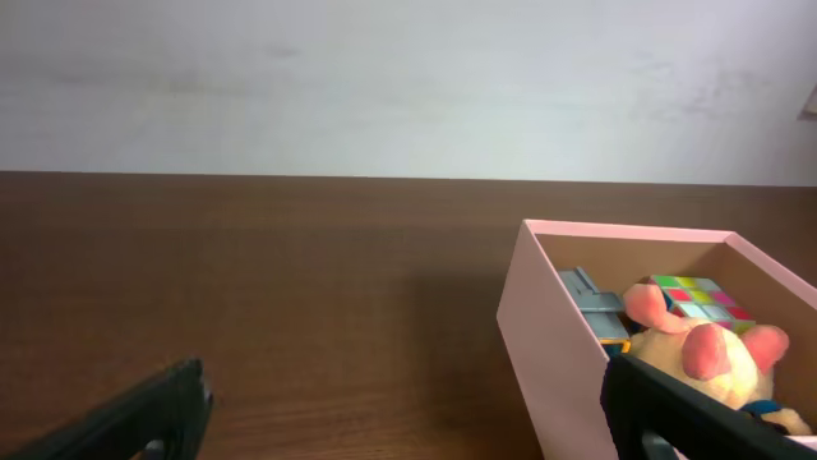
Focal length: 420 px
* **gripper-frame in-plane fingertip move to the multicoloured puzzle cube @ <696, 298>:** right by 23.3 centimeters, then down by 12.4 centimeters
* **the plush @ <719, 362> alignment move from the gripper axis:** right by 16.9 centimeters, then down by 9.1 centimeters
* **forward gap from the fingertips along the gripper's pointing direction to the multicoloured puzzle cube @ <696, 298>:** 20.6 centimeters
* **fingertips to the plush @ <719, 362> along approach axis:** 10.0 centimeters
